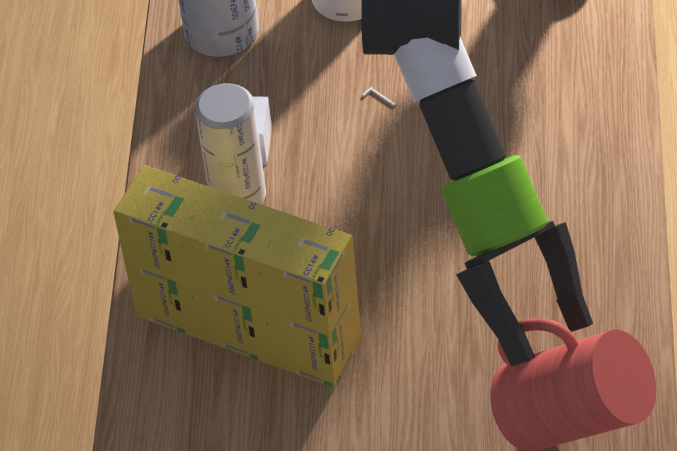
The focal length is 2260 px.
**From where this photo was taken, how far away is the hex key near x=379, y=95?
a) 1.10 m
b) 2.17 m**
b

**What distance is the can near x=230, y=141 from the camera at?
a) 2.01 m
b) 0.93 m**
a

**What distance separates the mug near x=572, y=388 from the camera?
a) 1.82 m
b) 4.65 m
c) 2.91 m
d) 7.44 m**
a

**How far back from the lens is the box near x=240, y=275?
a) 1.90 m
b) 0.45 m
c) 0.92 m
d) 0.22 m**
a

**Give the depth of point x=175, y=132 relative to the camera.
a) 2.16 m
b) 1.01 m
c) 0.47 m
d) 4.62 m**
a

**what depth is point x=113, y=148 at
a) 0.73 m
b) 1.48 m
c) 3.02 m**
c

